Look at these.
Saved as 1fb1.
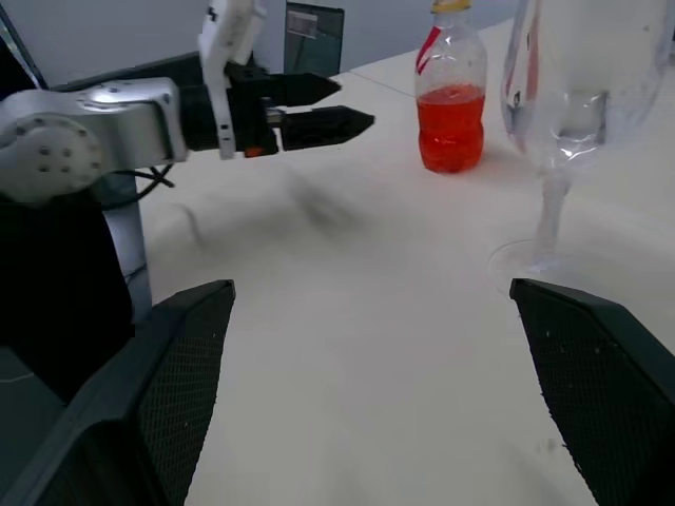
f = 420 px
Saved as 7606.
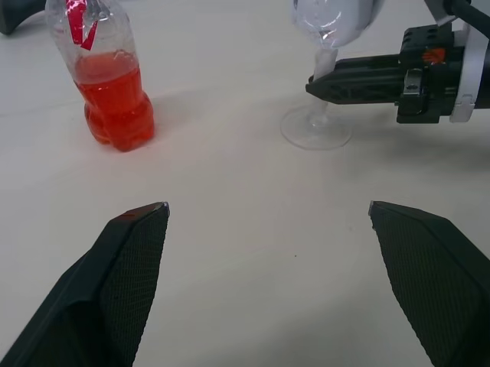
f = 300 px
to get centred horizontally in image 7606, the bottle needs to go right.
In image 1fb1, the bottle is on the right.
